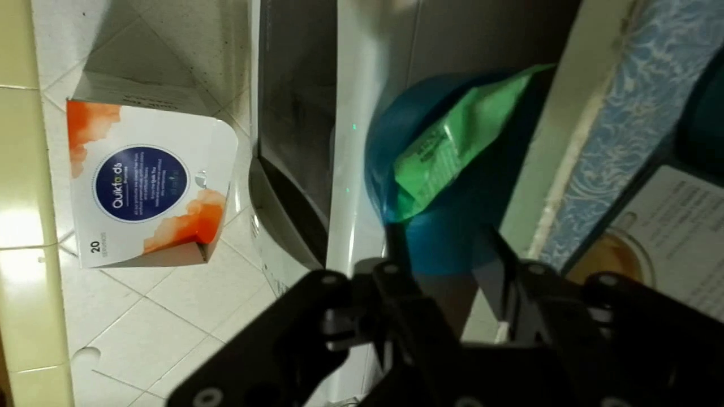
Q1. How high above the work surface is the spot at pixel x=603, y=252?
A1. Around 14.6 in

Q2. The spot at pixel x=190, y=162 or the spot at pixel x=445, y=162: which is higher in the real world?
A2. The spot at pixel x=445, y=162

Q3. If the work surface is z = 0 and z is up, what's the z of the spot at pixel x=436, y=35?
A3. Around 10.4 in

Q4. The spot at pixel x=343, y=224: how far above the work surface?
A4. Around 9.9 in

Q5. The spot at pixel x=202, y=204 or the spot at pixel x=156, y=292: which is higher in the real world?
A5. The spot at pixel x=202, y=204

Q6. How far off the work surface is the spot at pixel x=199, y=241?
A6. Around 4.0 in

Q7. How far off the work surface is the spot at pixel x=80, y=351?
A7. Around 0.0 in

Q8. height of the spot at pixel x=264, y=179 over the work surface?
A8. Around 3.2 in

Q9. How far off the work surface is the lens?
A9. Around 18.0 in

